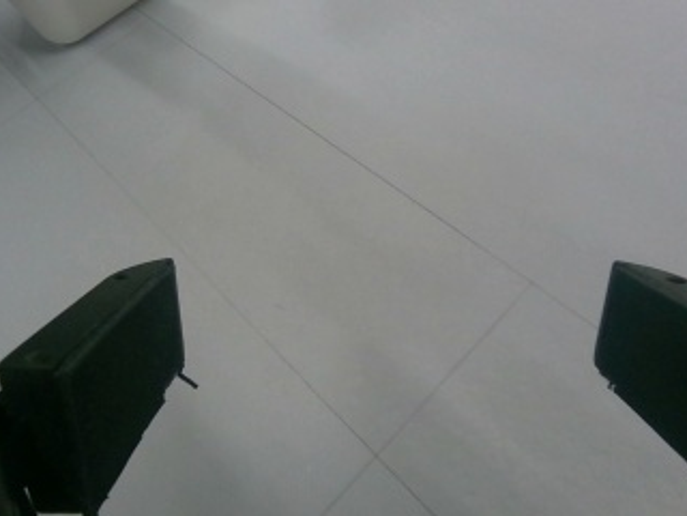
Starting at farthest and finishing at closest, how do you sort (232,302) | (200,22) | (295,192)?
1. (200,22)
2. (295,192)
3. (232,302)

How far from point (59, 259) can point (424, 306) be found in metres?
0.19

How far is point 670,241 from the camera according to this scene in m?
0.19

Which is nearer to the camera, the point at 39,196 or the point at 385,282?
the point at 385,282

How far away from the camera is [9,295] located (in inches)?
9.22

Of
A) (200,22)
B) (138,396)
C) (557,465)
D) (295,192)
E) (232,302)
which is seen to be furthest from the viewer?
(200,22)

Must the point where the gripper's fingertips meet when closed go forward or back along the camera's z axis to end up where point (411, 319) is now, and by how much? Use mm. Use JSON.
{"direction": "forward", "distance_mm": 82}

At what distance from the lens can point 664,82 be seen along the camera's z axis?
0.23 m

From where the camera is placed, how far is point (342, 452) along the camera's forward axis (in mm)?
176

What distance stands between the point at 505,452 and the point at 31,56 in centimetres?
38.1

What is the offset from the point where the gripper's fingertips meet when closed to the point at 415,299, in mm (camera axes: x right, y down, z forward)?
(21, 11, 86)

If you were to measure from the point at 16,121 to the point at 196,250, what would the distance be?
0.17 metres

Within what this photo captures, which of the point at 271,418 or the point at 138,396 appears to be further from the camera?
the point at 271,418

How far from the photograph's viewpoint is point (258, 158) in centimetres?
24.8

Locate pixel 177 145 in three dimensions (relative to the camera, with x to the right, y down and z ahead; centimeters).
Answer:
(-9.3, -6.3, 26.2)

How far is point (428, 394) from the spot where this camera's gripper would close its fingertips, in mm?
85

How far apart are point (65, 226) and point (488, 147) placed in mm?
223

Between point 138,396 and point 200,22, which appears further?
point 200,22

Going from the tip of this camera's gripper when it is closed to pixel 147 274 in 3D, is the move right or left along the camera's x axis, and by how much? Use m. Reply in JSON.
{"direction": "left", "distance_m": 0.045}

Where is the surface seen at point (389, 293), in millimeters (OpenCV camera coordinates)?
(20, 15, 201)

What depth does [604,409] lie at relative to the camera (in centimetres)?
16.8

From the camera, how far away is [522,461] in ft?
0.54

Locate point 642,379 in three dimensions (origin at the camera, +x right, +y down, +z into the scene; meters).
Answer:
(0.055, 0.022, 0.085)

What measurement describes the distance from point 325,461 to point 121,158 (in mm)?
200

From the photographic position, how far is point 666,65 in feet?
0.76

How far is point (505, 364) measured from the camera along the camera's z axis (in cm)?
18.0

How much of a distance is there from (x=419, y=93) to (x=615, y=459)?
18.9 cm
